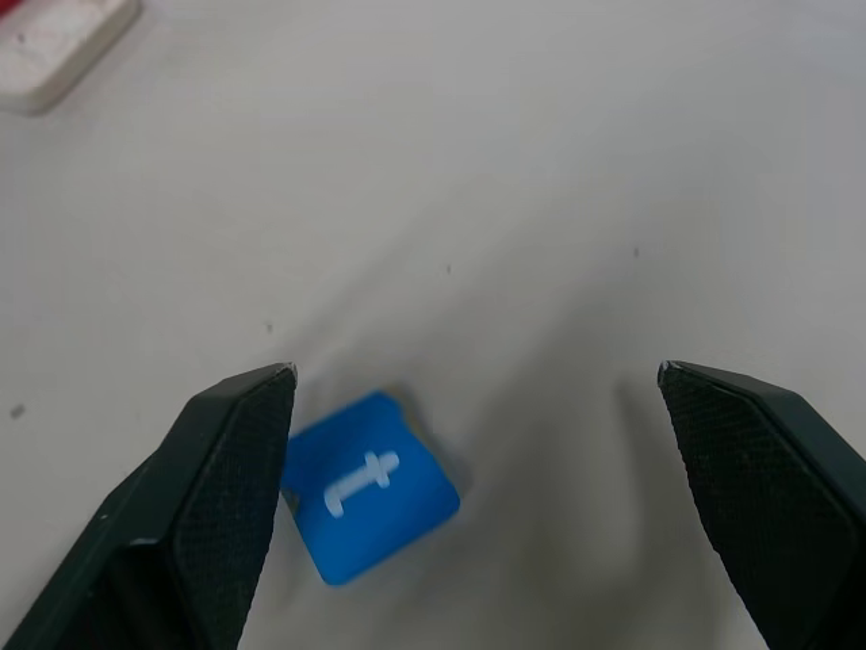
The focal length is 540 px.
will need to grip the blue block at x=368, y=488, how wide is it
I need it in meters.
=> 0.029
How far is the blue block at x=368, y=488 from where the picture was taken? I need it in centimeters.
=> 10.5
